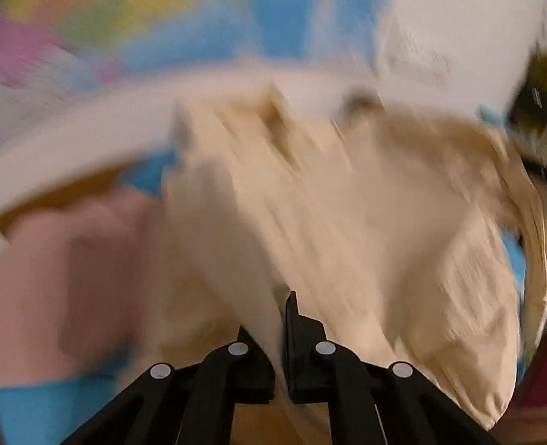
**Identify the one closer to the camera: the spot at (249, 30) or the spot at (316, 84).**
The spot at (249, 30)

**Which is nearer in depth, the spot at (285, 53) or the spot at (416, 82)?**
The spot at (285, 53)

**The spot at (353, 41) and the spot at (181, 69): which is further from the camera?**
The spot at (353, 41)

**Depth to the spot at (127, 97), please.**
About 0.277 m

